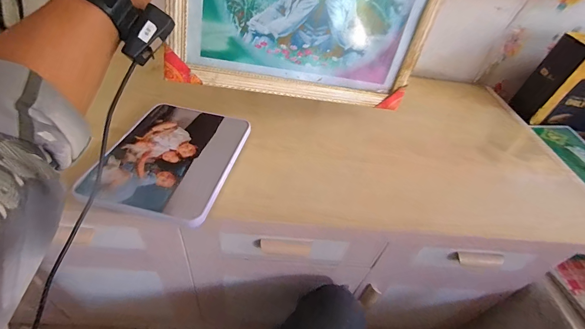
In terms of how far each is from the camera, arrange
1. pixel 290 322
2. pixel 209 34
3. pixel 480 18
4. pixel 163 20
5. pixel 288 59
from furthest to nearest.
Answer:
1. pixel 480 18
2. pixel 290 322
3. pixel 288 59
4. pixel 209 34
5. pixel 163 20

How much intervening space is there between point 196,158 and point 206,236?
26.8 cm

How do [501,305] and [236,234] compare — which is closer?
[236,234]

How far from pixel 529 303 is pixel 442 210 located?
1.468 feet

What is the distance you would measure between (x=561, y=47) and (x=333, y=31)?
63.4cm

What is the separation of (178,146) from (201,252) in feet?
1.007

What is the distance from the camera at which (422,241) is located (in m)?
0.536

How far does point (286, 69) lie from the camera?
534 mm

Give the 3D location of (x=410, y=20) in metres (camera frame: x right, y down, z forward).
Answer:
(0.225, -0.273, 0.552)

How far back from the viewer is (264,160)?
1.808ft

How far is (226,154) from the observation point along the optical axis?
0.492 meters

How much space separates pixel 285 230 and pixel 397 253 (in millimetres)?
229

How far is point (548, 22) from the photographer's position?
0.787m

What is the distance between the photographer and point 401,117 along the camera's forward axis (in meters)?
0.730

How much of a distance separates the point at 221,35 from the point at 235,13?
4.1 centimetres

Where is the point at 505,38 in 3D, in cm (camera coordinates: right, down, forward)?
(59.6, -35.3, 81.1)

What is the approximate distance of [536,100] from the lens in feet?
2.527

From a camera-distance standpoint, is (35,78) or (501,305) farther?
(501,305)

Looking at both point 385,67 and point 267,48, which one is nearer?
point 267,48

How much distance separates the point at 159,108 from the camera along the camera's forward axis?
1.872 feet

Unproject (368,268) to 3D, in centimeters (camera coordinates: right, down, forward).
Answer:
(16.1, 22.0, 61.3)

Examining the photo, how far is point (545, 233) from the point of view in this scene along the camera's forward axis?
20.15 inches

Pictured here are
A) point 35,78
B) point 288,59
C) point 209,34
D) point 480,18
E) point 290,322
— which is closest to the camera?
point 35,78
